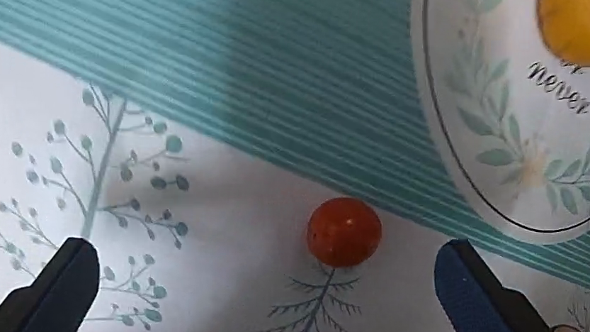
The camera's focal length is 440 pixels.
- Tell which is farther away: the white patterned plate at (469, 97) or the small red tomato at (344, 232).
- the white patterned plate
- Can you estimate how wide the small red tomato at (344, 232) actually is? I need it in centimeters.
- 3.0 centimeters
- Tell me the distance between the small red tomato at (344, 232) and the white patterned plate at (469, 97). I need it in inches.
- 3.5 inches
